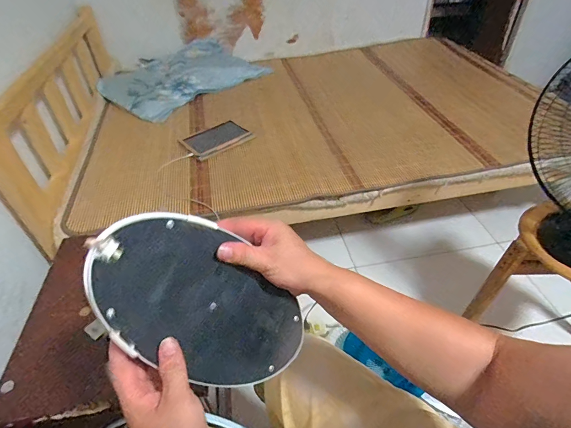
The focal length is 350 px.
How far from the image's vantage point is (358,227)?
143.7 centimetres

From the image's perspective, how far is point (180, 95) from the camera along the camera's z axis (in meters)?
1.48

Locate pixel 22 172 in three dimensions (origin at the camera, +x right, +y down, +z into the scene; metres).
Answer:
(-0.676, -0.108, 0.896)

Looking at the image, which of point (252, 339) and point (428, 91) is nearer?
point (252, 339)

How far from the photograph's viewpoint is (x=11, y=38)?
1.10m

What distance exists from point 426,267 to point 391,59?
963 mm

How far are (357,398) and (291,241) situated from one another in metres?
0.26

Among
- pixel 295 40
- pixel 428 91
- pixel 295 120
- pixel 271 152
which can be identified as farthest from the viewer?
pixel 295 40

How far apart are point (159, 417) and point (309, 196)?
78.6 cm

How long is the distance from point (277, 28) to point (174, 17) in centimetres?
49.2

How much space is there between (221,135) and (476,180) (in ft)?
2.93

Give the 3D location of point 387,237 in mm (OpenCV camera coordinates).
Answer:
(420, 97, 1434)

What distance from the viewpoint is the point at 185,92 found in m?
1.50

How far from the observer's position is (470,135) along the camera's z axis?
1.23 meters

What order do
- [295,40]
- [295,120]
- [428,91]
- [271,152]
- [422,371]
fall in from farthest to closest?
1. [295,40]
2. [428,91]
3. [295,120]
4. [271,152]
5. [422,371]

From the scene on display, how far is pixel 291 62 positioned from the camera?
172.2cm

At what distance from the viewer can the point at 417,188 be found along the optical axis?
1.11 metres

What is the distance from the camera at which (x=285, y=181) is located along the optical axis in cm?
110.3

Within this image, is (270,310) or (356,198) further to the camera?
(356,198)

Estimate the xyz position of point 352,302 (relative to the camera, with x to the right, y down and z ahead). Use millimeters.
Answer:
(69, 93, 364)

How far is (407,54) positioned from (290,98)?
0.61m

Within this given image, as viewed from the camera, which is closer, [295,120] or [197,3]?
[295,120]

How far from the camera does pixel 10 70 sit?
1.07 metres
